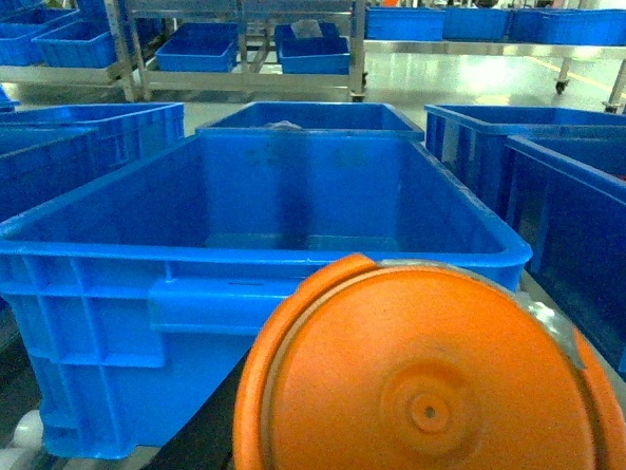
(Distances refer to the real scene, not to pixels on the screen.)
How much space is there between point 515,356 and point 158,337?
0.731 feet

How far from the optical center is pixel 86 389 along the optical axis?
27.7 cm

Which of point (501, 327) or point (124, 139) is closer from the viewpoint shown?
point (501, 327)

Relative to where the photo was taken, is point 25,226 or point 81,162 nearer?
point 25,226

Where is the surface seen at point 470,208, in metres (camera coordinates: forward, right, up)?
(0.315, 0.118, 0.020)

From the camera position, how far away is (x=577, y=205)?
443 mm

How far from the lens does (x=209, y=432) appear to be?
2.70 inches

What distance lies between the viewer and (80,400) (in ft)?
0.921

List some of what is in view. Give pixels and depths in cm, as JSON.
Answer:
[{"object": "orange cap", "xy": [429, 388], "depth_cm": 7.0}]

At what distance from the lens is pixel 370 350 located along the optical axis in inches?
2.89

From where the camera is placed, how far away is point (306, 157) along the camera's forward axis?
62.2 centimetres

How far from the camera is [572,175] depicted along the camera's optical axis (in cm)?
44.0

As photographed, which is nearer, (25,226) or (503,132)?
(25,226)

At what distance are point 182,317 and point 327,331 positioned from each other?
0.175 meters

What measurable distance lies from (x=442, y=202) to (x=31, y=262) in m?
0.320

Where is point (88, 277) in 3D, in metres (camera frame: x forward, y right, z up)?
(0.240, -0.126, -0.024)

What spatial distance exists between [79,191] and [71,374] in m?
0.143

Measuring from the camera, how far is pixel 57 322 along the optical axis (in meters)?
0.256
